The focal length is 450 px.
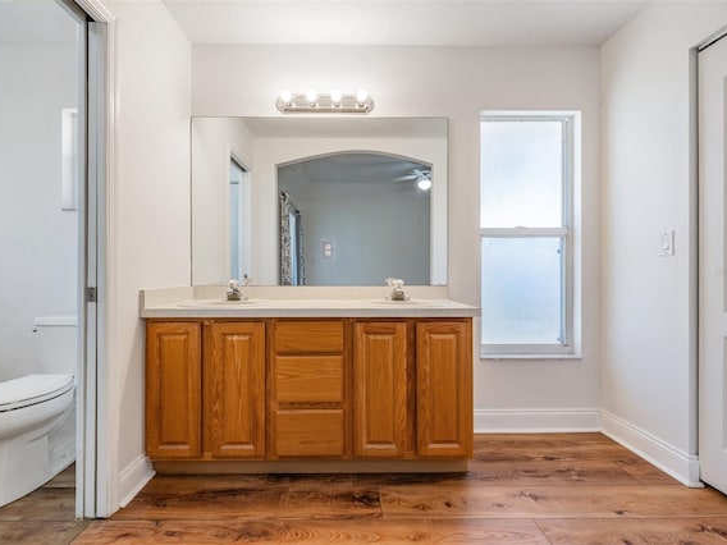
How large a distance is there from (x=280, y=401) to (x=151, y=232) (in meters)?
1.01

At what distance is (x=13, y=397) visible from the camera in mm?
1746

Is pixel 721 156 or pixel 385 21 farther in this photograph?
pixel 385 21

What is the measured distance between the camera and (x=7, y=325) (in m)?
1.85

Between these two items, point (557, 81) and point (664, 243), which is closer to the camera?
point (664, 243)

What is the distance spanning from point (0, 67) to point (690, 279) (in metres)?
3.14

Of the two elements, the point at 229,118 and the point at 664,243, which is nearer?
the point at 664,243

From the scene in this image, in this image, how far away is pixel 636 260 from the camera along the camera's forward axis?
2463 millimetres

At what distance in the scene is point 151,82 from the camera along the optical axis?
214cm

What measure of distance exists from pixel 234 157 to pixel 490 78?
162 cm

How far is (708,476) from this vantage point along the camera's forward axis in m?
2.07

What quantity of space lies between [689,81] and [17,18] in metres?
2.97

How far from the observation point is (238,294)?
8.22ft

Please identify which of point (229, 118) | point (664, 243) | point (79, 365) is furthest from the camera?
point (229, 118)

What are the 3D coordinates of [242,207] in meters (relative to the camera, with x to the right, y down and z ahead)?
(-0.73, -0.39, 2.71)

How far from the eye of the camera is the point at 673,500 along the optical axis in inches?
77.9

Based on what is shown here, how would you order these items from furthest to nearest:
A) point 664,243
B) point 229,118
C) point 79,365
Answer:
point 229,118 > point 664,243 > point 79,365

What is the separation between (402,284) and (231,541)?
5.09 feet

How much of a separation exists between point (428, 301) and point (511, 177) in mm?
994

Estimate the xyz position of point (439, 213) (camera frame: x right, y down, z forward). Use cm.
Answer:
(46, -36, 274)

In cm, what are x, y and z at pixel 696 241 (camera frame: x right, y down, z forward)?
(151, -14, 210)

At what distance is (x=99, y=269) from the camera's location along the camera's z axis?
5.82 ft

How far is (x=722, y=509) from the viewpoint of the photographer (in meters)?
1.91
